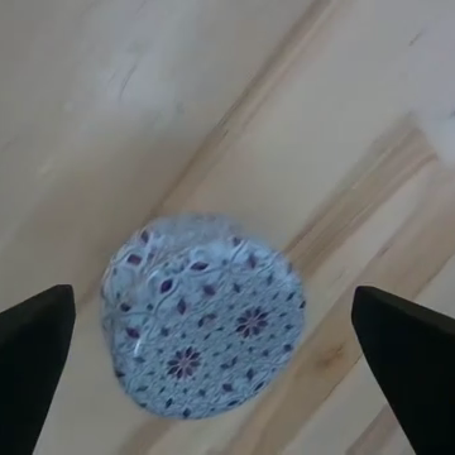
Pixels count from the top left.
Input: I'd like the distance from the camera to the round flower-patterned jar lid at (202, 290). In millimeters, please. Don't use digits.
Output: One hundred eleven millimetres.
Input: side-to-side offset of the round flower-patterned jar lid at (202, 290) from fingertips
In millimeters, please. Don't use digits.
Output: Left: four millimetres.
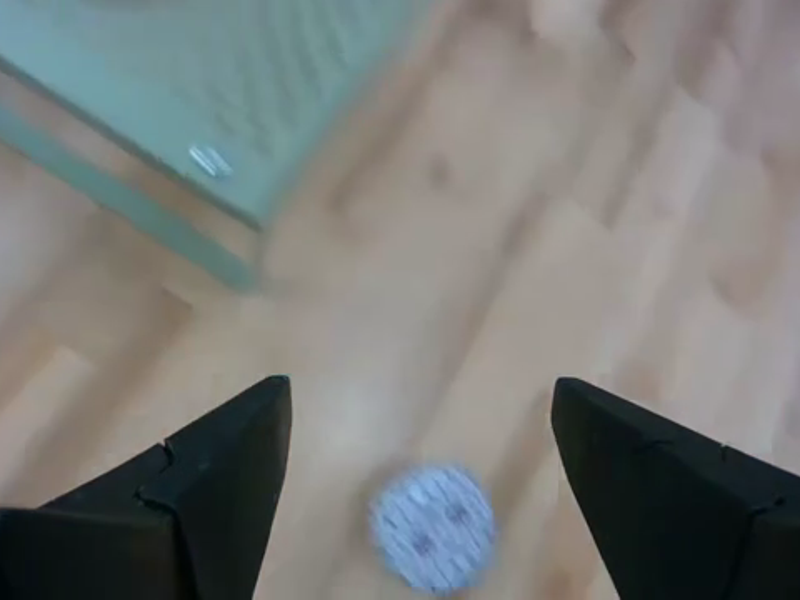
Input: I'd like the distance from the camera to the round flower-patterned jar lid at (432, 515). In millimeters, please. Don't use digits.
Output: Two hundred sixty-seven millimetres.
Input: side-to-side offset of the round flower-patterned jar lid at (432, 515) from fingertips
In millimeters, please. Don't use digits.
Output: Right: seventeen millimetres.
